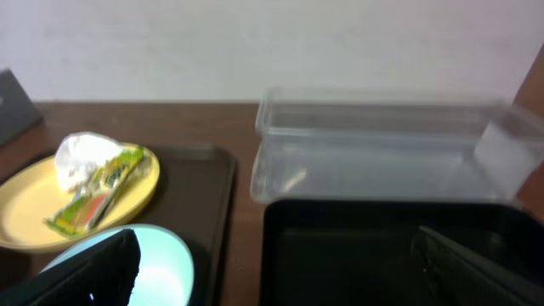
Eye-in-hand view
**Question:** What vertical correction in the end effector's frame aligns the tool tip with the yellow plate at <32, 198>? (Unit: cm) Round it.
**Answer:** Down 12 cm

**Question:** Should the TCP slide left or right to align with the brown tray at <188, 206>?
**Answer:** Left

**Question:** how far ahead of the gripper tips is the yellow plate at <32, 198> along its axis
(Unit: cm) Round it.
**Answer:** 20 cm

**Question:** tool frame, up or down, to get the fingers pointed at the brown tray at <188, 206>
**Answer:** Down

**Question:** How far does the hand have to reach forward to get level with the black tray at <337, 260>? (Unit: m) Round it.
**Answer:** 0.13 m

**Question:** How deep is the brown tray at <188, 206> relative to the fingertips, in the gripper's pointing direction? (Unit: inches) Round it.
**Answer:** 8 in

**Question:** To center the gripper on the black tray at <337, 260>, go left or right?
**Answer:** Right

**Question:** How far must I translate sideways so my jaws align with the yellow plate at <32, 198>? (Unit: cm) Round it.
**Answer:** Left 29 cm

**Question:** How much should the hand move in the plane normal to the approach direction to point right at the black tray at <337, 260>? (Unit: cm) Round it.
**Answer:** Right 7 cm, down 14 cm

